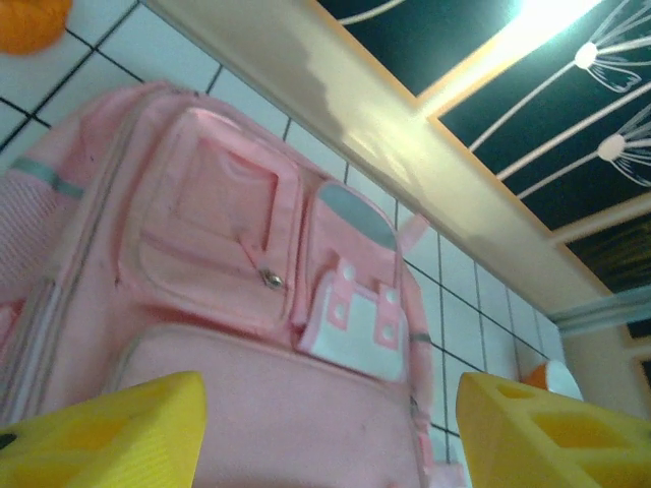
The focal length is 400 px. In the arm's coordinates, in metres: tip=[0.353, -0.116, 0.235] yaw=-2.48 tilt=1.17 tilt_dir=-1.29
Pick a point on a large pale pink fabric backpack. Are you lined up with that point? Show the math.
Large pale pink fabric backpack: at (211, 254)
Where the gripper would land, going straight down: (126, 441)
Gap right in the picture ≈ 0.024 m
Gap up in the picture ≈ 0.111 m
Picture right, in the arm's axes = (cos(yaw), sin(yaw)) = (cos(-2.48), sin(-2.48)) = (-0.789, -0.614)
Picture up, in the arm's axes = (-sin(yaw), cos(yaw)) = (0.614, -0.789)
Move = gap right * picture right + gap up * picture up = 0.024 * (-0.789, -0.614) + 0.111 * (0.614, -0.789) = (0.049, -0.102) m
Goal = tip + move = (0.353, -0.116) + (0.049, -0.102) = (0.402, -0.218) m
Length of the move = sqrt(0.049^2 + (-0.102)^2) = 0.113 m
Lined up (within 0.02 m)? 0.113 >= 0.02, so no
